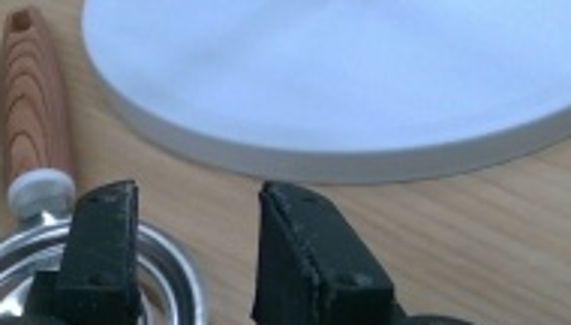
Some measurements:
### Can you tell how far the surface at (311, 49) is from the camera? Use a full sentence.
Looking through the camera, the surface at (311, 49) is about 22.6 centimeters away.

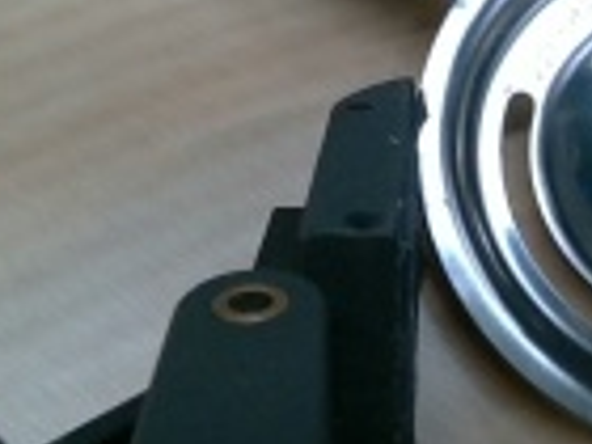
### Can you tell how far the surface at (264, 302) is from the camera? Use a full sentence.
Looking through the camera, the surface at (264, 302) is about 7.1 centimeters away.

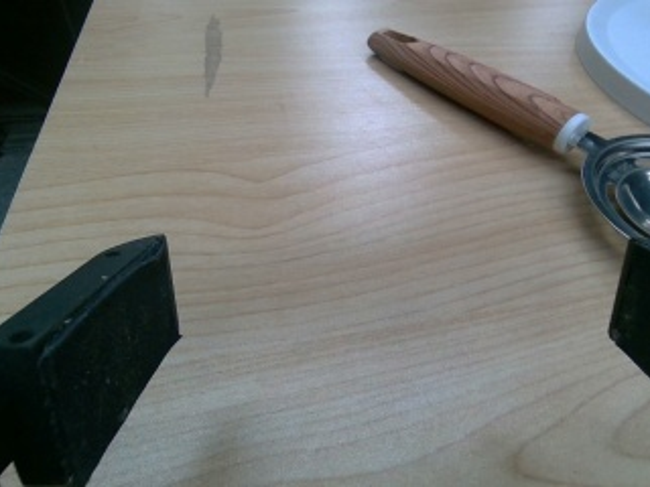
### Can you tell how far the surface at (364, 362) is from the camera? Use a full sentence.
Looking through the camera, the surface at (364, 362) is about 12.6 centimeters away.

